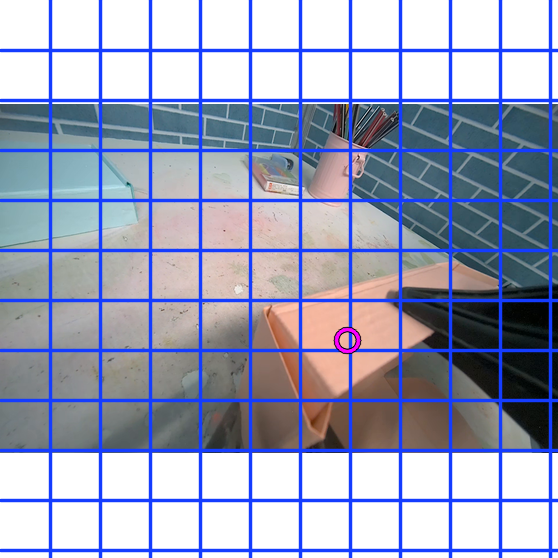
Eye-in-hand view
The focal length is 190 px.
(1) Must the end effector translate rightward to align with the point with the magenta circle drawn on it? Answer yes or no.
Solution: Yes.
